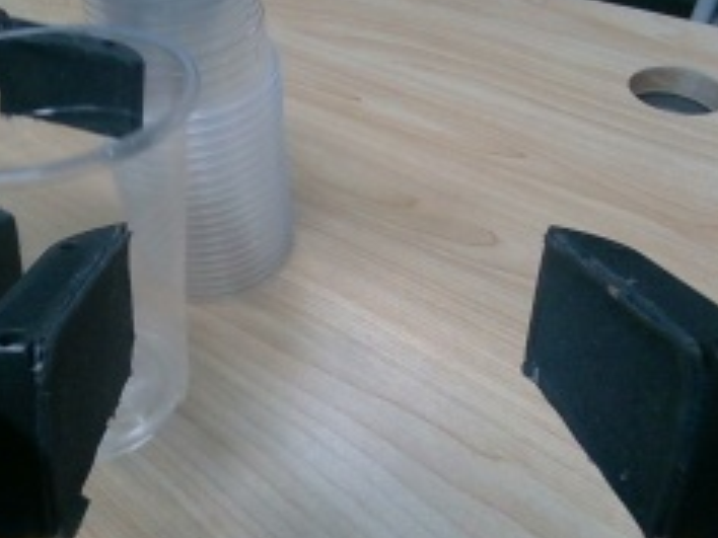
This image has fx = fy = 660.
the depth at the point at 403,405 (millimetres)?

244 millimetres.

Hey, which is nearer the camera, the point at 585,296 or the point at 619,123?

The point at 585,296.

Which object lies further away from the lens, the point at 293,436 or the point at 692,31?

The point at 692,31.

